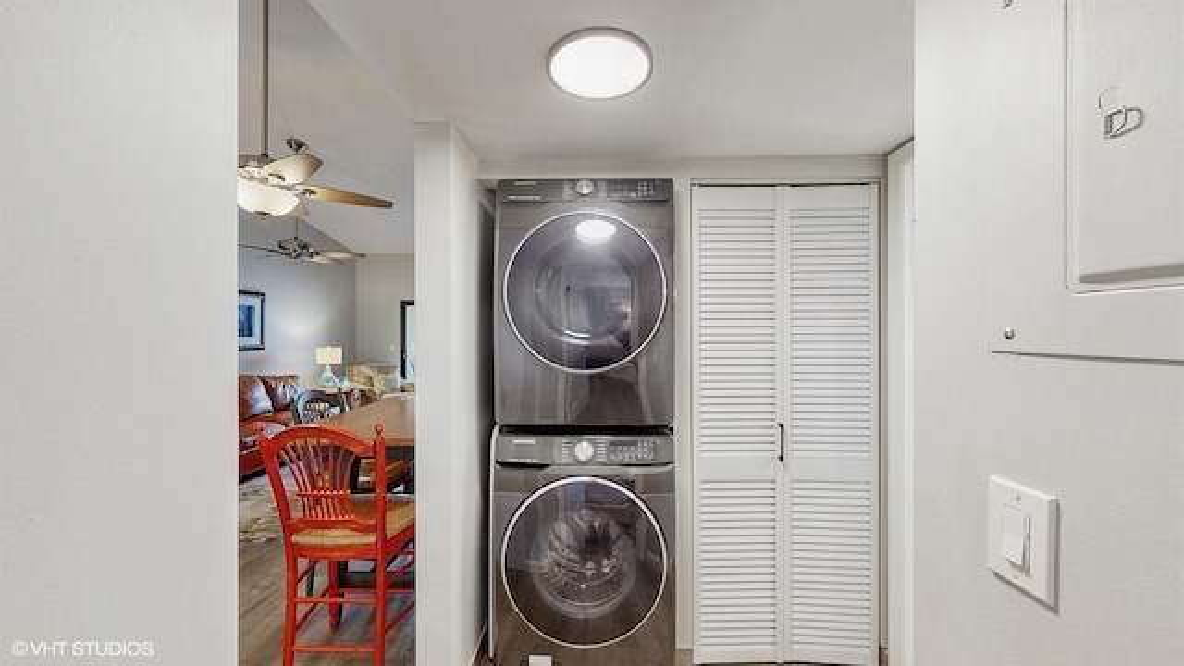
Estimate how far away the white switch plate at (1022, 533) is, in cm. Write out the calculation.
Edge pixels: (991, 476), (1054, 607)
True size ~ 16.9 cm
Size in pixels = sqrt((1054 - 991)**2 + (607 - 476)**2) = 145 px
Focal length ~ 510 px
Depth = focal length * true size / size in pixels = 510 * 16.9 / 145 = 59.4 cm
